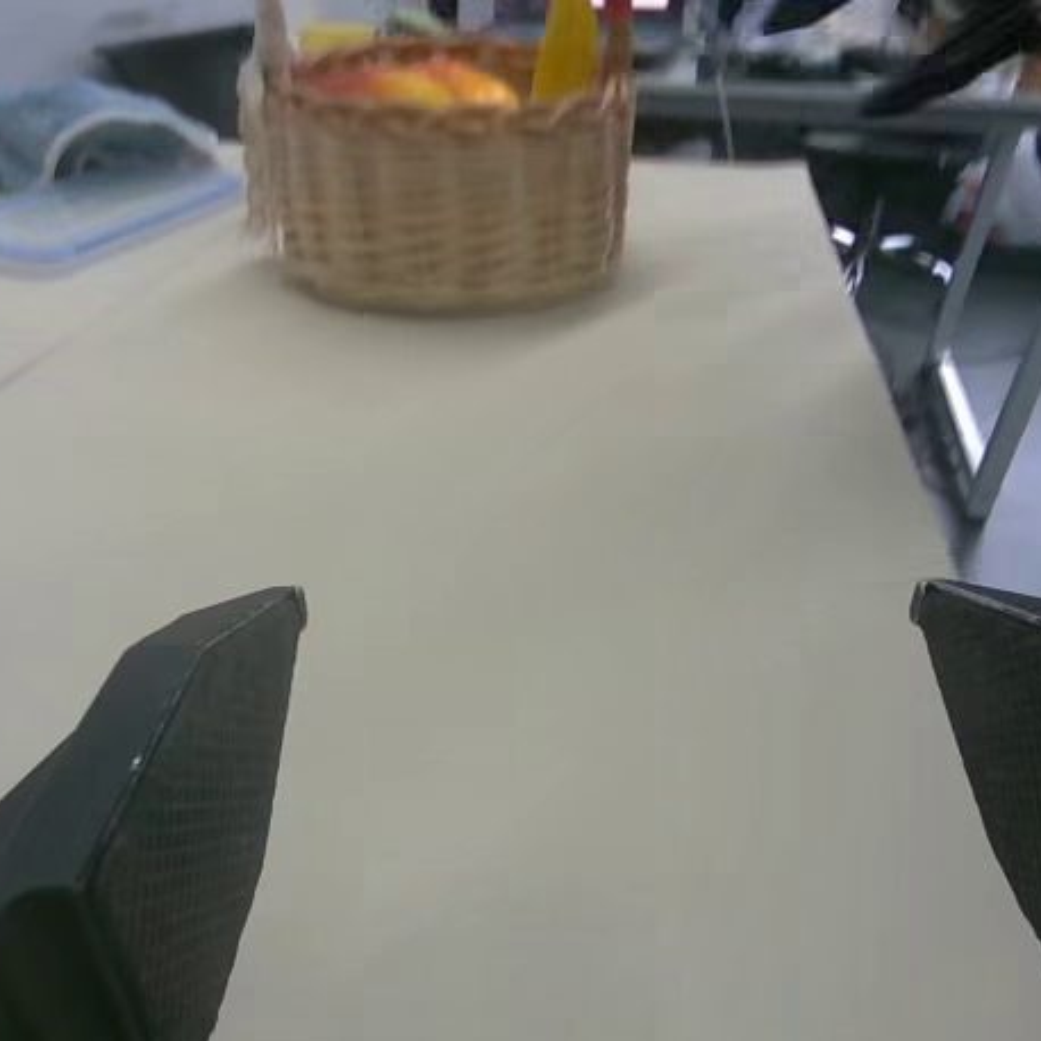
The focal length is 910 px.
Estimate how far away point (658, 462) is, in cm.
35.5
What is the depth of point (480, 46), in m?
0.554
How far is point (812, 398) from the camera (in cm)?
41.0
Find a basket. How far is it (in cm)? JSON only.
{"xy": [396, 205], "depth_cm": 44.0}
